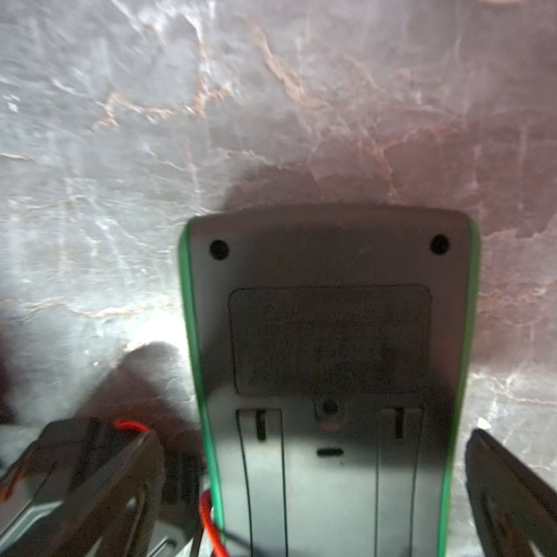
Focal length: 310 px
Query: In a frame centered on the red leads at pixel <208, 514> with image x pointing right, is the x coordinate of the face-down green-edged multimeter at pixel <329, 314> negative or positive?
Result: positive
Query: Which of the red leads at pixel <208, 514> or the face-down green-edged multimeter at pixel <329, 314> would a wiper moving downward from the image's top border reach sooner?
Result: the face-down green-edged multimeter
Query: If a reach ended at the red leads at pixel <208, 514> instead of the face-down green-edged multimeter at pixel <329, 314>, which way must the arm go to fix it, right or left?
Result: right
